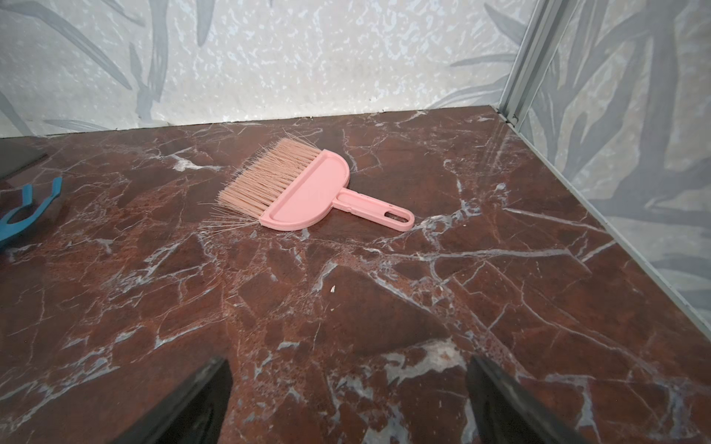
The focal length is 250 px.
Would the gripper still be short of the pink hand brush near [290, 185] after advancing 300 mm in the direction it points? no
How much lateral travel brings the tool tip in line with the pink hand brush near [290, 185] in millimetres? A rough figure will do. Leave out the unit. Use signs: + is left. +63
